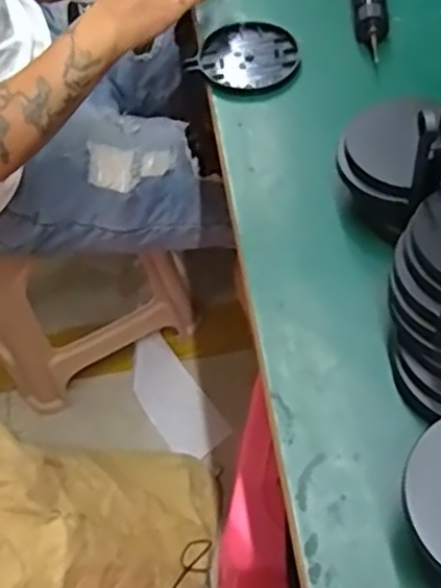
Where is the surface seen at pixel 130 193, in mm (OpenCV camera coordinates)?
(-107, -120, 829)

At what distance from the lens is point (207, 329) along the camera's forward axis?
4.356 ft

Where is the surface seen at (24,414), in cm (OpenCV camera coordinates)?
(-35.6, 21.7, 130.7)

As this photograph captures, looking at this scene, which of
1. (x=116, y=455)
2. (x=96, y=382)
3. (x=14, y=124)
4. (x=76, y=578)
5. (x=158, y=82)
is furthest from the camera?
(x=96, y=382)

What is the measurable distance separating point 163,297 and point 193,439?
0.251m

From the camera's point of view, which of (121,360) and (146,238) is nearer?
(146,238)

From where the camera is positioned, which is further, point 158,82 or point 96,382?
point 96,382

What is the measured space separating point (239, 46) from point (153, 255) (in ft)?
1.801

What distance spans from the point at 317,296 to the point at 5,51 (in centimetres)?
48.1

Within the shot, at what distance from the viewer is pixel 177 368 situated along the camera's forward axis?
1327mm

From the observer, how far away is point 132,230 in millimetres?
875

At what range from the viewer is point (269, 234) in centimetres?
57.9

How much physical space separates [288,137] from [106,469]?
0.667 metres

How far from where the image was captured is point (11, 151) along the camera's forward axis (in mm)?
657

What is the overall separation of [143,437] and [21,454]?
1.304ft

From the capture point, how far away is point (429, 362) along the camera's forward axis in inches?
18.17

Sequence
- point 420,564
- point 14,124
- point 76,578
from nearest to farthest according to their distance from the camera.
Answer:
1. point 420,564
2. point 14,124
3. point 76,578

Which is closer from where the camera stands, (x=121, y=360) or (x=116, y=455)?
(x=116, y=455)

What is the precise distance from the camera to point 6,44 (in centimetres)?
78.0

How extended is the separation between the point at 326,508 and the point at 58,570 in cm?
48.0

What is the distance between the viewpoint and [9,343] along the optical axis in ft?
3.781

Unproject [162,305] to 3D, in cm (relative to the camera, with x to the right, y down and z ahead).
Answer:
(-10.1, 2.0, 122.8)

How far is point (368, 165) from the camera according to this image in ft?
1.781
